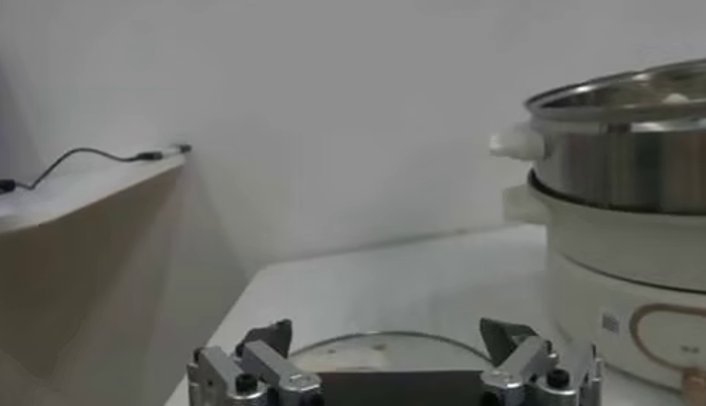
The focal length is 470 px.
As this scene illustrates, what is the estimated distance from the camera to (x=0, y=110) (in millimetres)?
793

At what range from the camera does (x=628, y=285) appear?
1.106ft

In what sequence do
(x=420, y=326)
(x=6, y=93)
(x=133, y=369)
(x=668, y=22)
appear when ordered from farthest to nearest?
(x=133, y=369) → (x=6, y=93) → (x=668, y=22) → (x=420, y=326)

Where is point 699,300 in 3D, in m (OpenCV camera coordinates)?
(0.228, 0.064, 0.302)

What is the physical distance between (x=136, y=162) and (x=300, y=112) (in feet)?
0.838

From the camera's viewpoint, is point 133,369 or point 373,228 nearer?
point 373,228

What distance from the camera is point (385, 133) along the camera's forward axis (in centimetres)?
73.8

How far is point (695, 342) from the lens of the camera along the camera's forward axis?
0.309 m

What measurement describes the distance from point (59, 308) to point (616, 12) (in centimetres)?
104.8

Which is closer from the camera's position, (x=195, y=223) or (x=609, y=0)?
(x=609, y=0)

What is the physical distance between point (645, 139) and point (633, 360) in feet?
0.548

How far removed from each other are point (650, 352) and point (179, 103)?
0.703m

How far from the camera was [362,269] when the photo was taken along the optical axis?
70.1cm

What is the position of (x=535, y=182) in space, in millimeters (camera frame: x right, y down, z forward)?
(164, -18, 423)

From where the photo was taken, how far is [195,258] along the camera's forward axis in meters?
0.822

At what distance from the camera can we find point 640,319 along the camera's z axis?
1.090 ft

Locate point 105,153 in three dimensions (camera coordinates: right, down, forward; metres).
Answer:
(-0.393, -0.077, 0.752)

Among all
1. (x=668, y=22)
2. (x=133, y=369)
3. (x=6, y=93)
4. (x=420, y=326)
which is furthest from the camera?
(x=133, y=369)

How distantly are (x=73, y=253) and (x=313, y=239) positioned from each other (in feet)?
1.435

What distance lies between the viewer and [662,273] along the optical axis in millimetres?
316

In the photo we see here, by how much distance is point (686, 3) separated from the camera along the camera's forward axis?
2.127 ft

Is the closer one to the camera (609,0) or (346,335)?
(346,335)

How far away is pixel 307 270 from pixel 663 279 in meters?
0.511
